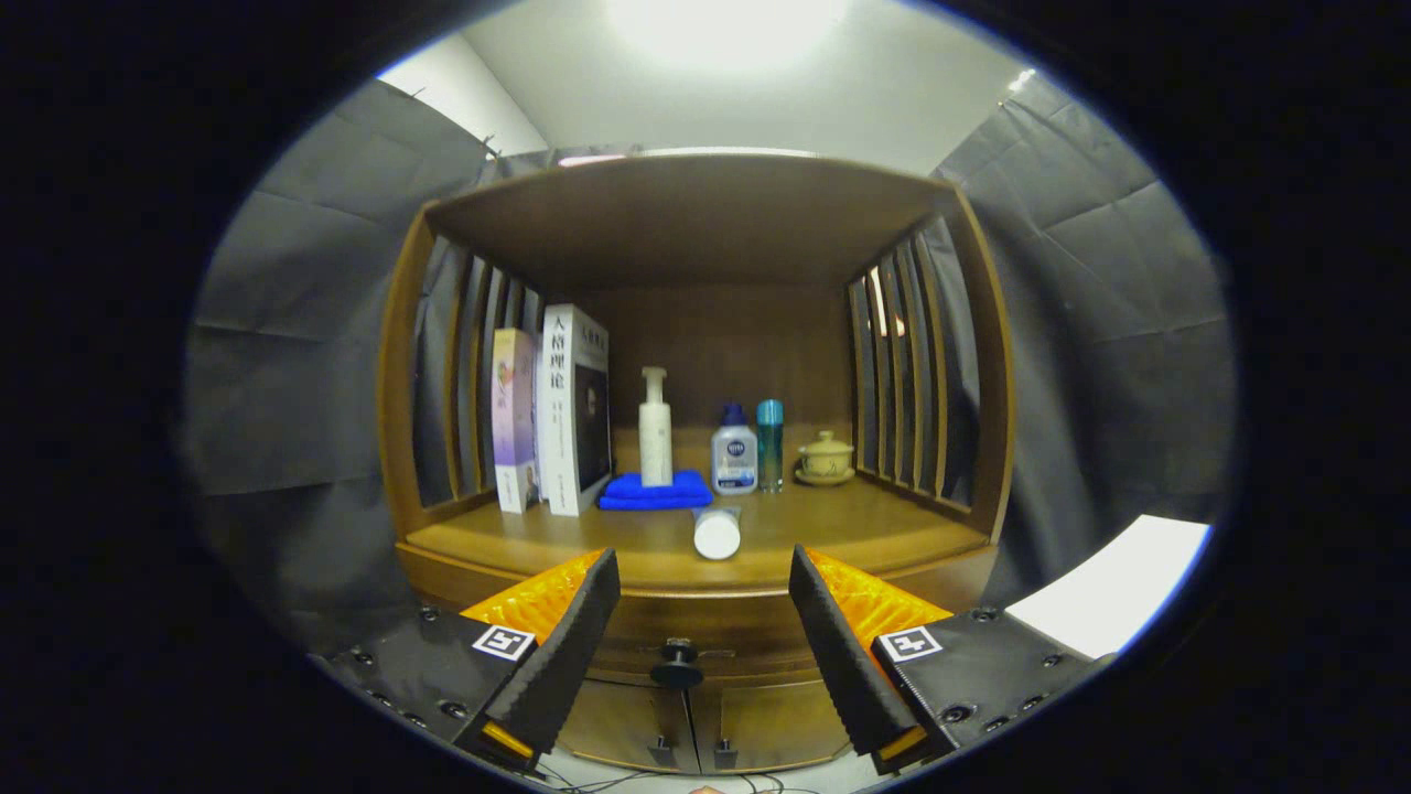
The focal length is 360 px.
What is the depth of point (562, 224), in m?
0.32
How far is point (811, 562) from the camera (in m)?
0.13
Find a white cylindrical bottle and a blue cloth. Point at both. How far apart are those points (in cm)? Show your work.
White cylindrical bottle: pixel (654, 411), depth ~ 46.9 cm
Blue cloth: pixel (624, 494), depth ~ 40.3 cm
Offset in the image plane ~ 11.4 cm
Depth offset = 46.9 - 40.3 = 6.6 cm
Straight-line distance = sqrt(offset in the image plane**2 + depth offset**2) = sqrt(11.4**2 + 6.6**2) = 13.2 cm
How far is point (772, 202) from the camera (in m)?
0.30
